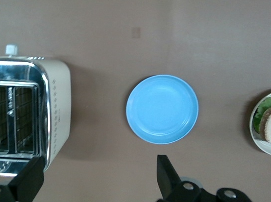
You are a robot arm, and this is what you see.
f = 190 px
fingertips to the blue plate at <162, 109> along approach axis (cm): 38
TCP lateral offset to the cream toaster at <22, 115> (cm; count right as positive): -18
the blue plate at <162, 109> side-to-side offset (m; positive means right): 0.15
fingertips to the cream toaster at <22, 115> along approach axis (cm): 24
